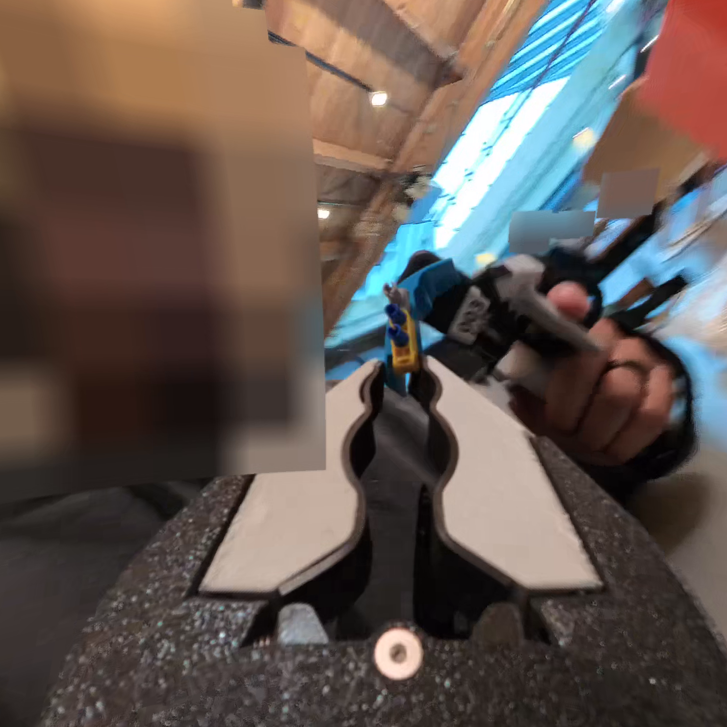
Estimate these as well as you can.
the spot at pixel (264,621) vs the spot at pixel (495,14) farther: spot at pixel (495,14)
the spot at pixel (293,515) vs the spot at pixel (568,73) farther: spot at pixel (568,73)
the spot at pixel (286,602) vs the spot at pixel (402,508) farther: spot at pixel (402,508)
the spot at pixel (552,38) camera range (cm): 505.3
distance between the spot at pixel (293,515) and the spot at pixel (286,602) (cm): 1.7
